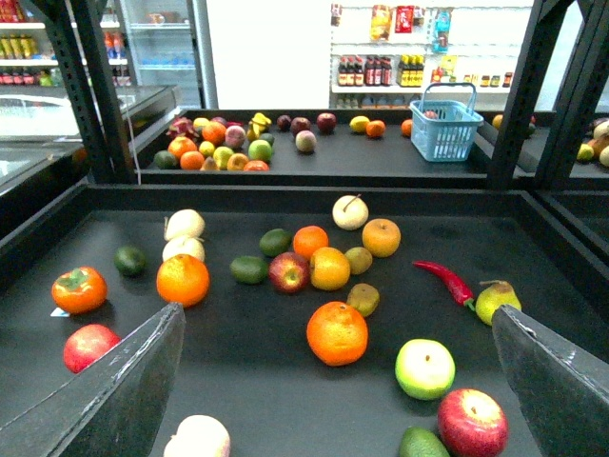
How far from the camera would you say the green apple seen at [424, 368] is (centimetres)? Close to 54.0 centimetres.
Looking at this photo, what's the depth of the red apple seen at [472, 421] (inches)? Somewhere near 18.3 inches.
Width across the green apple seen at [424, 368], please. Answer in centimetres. Roughly 8.5 centimetres.
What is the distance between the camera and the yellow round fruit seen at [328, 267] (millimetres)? I'd estimate 747 millimetres.
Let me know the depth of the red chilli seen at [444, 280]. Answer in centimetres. Approximately 79.3 centimetres.
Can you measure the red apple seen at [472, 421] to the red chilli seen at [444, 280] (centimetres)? They're about 36.4 centimetres apart.
